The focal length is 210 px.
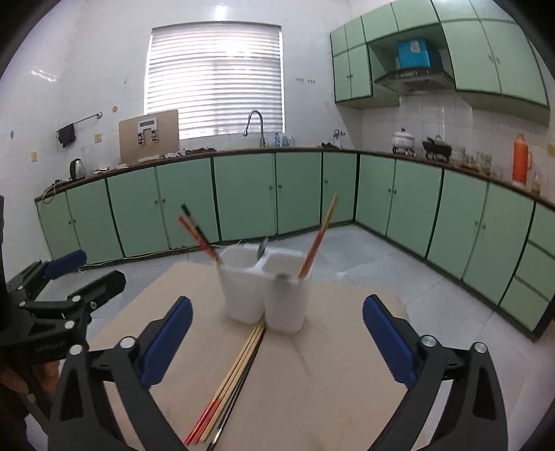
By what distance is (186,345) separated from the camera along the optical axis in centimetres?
30.2

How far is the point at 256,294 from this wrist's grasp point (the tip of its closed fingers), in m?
0.208

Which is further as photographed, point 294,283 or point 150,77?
point 150,77

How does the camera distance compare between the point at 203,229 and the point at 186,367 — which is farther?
the point at 203,229

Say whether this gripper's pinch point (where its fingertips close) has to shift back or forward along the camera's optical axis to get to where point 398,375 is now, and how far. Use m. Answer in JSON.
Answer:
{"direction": "back", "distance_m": 0.067}

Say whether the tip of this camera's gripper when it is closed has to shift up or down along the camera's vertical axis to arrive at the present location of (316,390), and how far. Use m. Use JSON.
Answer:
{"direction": "down", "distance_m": 0.173}

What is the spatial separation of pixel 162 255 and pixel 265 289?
1.582 meters

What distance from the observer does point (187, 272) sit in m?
0.506

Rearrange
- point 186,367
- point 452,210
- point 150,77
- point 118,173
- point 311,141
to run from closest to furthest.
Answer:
point 186,367 → point 452,210 → point 118,173 → point 150,77 → point 311,141

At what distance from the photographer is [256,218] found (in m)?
1.730

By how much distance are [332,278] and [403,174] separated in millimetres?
1004

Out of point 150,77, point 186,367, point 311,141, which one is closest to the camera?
point 186,367

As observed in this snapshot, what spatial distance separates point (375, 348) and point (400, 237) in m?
1.576

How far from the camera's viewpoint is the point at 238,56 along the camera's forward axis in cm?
158.2

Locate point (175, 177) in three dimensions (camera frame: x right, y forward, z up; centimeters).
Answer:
(-74.4, 139.4, 42.8)

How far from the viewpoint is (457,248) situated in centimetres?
106.5

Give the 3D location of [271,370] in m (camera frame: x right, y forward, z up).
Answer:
(-0.009, 0.266, -0.195)

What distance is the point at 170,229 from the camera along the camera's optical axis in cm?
152.3

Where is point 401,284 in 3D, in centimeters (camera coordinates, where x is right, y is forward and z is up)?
(81.1, 119.6, -31.5)

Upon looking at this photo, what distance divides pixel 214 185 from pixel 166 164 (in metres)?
0.408

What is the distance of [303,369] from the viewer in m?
0.265

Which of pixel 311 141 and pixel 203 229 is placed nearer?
pixel 203 229

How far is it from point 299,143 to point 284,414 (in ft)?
7.730

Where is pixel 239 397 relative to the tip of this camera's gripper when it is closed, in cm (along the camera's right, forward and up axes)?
(-5.1, 9.3, -17.9)

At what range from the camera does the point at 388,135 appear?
2009 millimetres

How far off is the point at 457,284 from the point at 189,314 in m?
1.686

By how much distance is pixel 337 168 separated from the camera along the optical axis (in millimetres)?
1856
